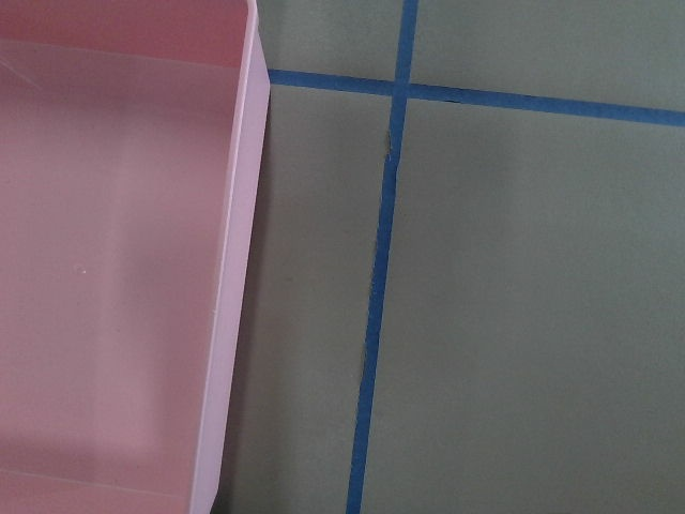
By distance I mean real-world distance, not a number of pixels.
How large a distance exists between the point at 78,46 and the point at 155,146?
0.086m

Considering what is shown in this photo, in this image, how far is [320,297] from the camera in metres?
0.349

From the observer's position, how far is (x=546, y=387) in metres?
0.348

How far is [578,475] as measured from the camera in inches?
13.75

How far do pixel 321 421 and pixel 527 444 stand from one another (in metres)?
0.146

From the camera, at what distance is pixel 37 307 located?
34.9cm

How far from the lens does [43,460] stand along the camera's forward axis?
352mm

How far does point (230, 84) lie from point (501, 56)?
0.189 meters

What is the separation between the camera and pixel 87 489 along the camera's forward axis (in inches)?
13.72

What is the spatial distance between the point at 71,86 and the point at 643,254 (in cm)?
41.7

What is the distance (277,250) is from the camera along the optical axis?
34.8cm

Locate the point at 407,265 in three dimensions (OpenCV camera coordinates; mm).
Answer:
(44, 7, 347)

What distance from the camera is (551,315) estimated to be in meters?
0.347

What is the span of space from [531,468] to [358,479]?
12.3cm

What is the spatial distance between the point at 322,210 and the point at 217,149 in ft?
0.277

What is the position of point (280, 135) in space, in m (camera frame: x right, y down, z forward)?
(-0.044, -0.084, 0.346)

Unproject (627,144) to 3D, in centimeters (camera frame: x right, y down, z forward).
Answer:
(19.7, -7.7, 34.3)

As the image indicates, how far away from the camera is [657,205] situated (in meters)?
0.344
